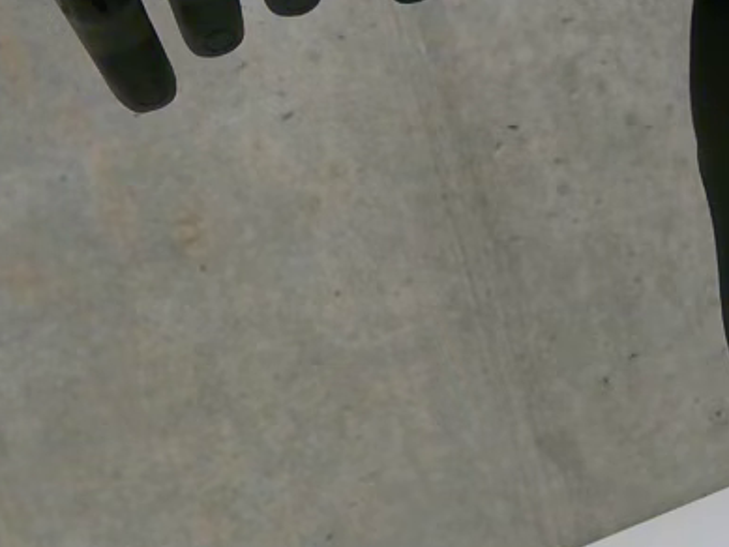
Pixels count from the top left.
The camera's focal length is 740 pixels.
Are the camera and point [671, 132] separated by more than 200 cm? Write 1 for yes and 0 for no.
0
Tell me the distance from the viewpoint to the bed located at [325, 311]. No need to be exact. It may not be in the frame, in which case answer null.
null
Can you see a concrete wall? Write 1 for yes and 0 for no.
1
